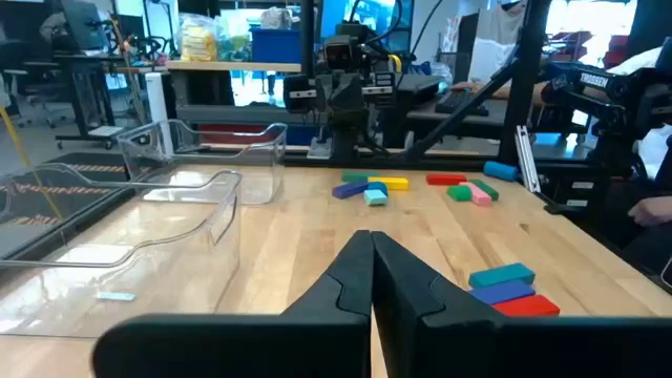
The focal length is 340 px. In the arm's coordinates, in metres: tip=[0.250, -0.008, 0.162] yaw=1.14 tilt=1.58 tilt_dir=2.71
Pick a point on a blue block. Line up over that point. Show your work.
Blue block: pixel (511, 272)
Where the gripper would land: below the image
Offset right in the image ≈ 0.184 m
Offset up in the image ≈ 0.230 m
Image right, in the arm's axes = (cos(yaw), sin(yaw)) = (cos(1.14), sin(1.14)) = (0.418, 0.909)
Image up, in the arm's axes = (-sin(yaw), cos(yaw)) = (-0.909, 0.418)
Move = offset right × image right + offset up × image up = 0.184 × (0.418, 0.909) + 0.230 × (-0.909, 0.418) = (-0.132, 0.263) m
New position = tip + move = (0.250, -0.008) + (-0.132, 0.263) = (0.118, 0.255) m
Distance to move = √((-0.132)² + 0.263²) = 0.294 m
Lined up before moving (within 0.02 m)? 0.294 ≥ 0.02, so no
